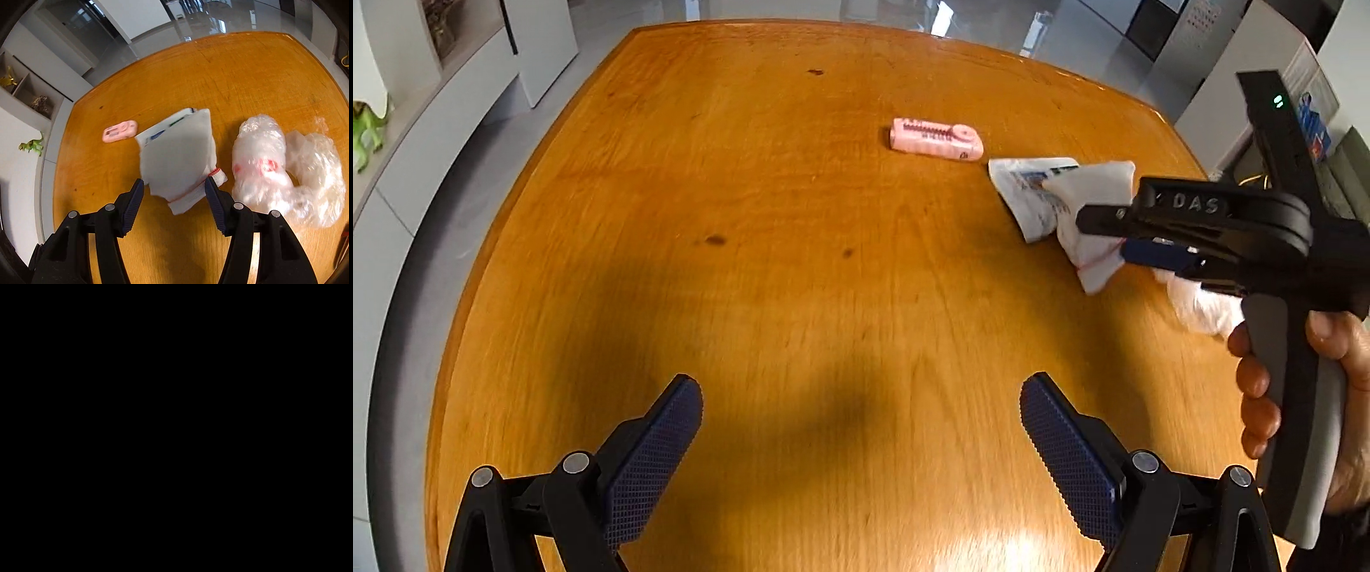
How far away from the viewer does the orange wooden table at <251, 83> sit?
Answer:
Approx. 5.6 inches
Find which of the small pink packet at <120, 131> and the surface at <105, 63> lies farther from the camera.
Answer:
The surface at <105, 63>
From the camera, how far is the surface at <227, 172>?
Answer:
Approx. 4.8 inches
